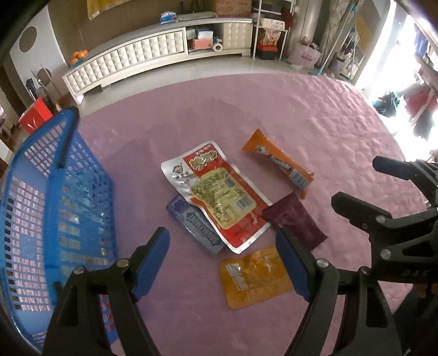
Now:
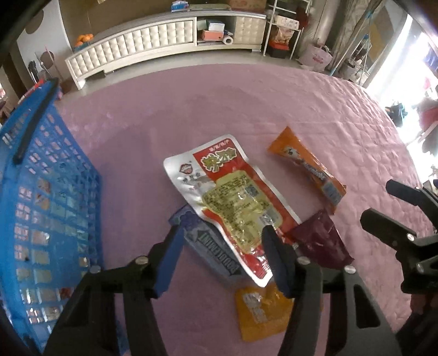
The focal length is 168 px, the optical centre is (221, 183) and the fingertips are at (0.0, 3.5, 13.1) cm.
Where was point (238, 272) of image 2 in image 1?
[219, 243]
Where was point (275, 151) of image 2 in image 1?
[249, 150]
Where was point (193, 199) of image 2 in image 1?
[184, 191]
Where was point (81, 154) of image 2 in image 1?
[97, 163]
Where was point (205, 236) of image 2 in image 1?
[192, 216]
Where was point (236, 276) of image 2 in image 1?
[217, 246]
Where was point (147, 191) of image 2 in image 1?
[149, 188]
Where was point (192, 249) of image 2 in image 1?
[183, 226]
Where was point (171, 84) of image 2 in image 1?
[163, 101]
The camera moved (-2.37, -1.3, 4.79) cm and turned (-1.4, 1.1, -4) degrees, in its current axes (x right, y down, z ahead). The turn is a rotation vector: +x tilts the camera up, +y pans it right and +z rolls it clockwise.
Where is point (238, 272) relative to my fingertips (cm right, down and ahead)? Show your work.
Same point in image 1: (219, 243)
Lens distortion: too large to triangulate
Depth by eye ≈ 11.9 cm
Right of the camera ≈ 1.3 cm
Down from the camera ≈ 7.0 cm
From the fingertips = (right, down, depth) - fingertips = (1.3, 7.0, 11.9) - (0.0, 3.5, 13.1) = (1.3, 3.5, -1.2) cm
If I closed now, would that point be between the fingertips? no
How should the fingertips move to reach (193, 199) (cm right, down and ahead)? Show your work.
Same point in image 1: (184, 191)
Lens distortion: small
Corrected for the turn = (184, 191) rotated by (1.4, -1.1, 4) degrees = (180, 184)
Disparity in y = 184 - 199 = -15 px
Pixels from centre = 184 - 183 = 1 px
Depth = (focal length · move down - pixels from centre · move ahead) / disparity = (168 · (-1.3) - 1 · 4.79) / (-15) = (-218.4 - 4.79) / (-15) = -223.19 / (-15) = 14.9 cm
Right of the camera = (x - centre x) · depth / focal length = (193 - 221) · 14.9 / 168 = -2.5 cm
Down from the camera = (y - centre y) · depth / focal length = (199 - 183) · 14.9 / 168 = 1.4 cm
From the fingertips = (right, down, depth) - fingertips = (-2.5, 1.4, 14.9) - (0.0, 3.5, 13.1) = (-2.5, -2.1, 1.8) cm
If I closed now, would that point be between the fingertips? no
